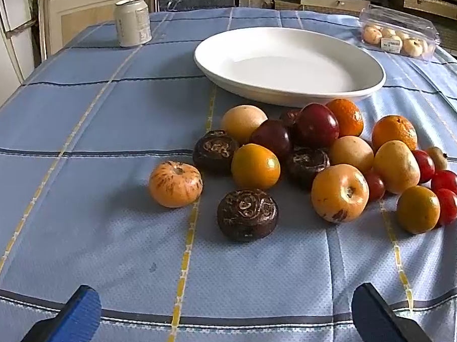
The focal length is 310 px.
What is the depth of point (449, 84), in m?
0.423
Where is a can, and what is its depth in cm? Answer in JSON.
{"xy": [131, 16], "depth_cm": 45.8}
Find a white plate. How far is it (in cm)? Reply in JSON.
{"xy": [280, 66], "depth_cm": 41.3}
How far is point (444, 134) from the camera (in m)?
0.316
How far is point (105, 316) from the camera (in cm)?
18.1
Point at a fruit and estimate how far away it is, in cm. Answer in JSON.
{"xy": [339, 195], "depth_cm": 20.9}
